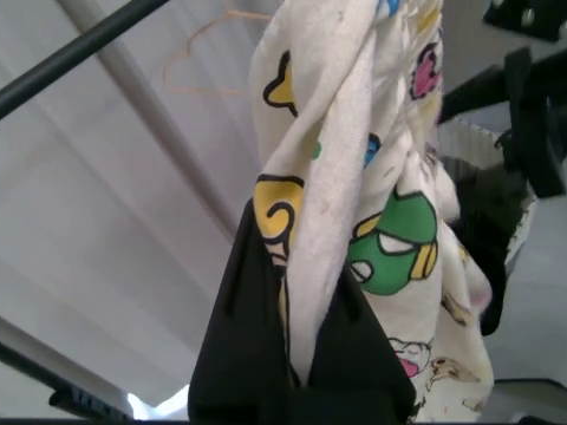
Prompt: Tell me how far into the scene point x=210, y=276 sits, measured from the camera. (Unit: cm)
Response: It's roughly 114.7cm from the lens.

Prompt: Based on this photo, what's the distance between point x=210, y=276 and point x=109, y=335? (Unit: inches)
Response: That's roughly 12.8in.

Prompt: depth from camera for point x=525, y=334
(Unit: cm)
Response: I'd say 109.8cm.

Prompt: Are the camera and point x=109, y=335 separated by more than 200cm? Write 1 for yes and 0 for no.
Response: 0

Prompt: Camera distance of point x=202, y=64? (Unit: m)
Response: 0.905m from the camera.

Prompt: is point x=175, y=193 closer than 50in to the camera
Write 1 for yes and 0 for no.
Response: 1

